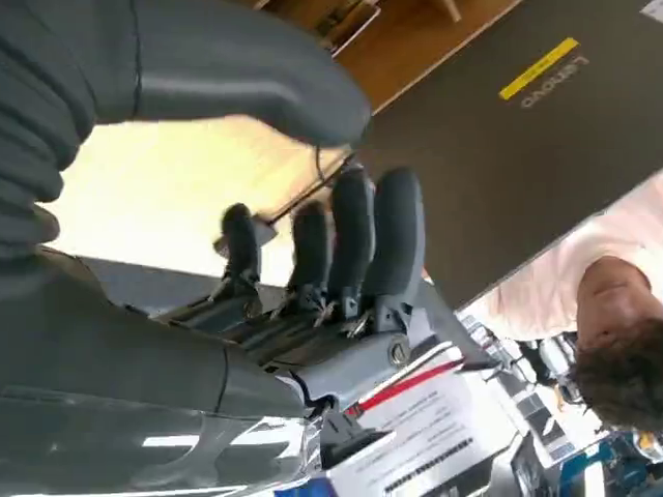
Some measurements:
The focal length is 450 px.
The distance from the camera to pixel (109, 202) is 42.7 cm.
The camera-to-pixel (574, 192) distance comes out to 32.5 cm.
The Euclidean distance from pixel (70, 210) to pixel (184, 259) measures 17.1 cm.
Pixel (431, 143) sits 42.9 cm from the camera.
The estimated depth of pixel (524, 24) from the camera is 41.3 cm.
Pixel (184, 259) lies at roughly 56.7 cm from the camera.
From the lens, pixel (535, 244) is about 32.8 cm away.
